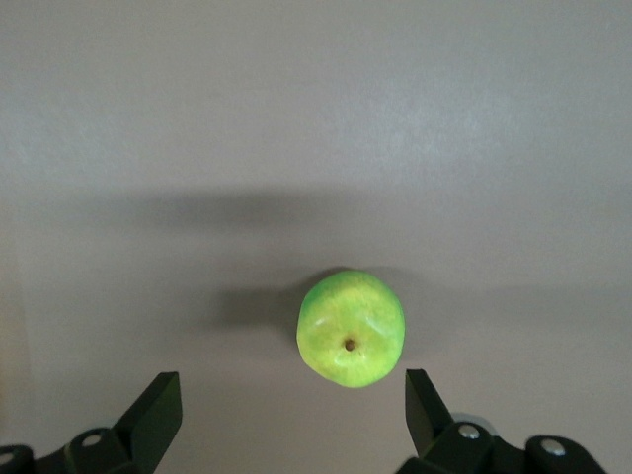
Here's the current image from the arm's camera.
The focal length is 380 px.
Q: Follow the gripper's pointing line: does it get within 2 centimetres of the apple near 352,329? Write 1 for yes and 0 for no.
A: 0
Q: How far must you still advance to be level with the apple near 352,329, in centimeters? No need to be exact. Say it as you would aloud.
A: Nine centimetres
